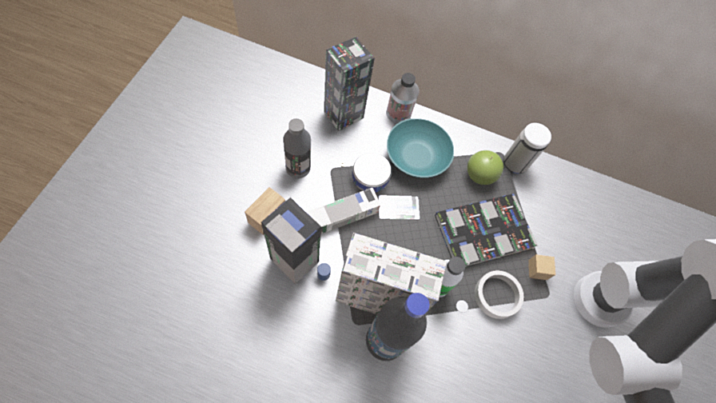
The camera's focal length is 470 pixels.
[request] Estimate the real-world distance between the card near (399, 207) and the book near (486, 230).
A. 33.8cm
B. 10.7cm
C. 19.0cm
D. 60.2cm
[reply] C.
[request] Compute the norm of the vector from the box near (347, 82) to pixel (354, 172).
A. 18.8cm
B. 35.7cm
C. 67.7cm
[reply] A.
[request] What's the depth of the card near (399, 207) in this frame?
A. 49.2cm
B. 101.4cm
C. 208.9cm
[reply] B.
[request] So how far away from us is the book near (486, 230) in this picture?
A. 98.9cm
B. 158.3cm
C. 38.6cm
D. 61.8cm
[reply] A.
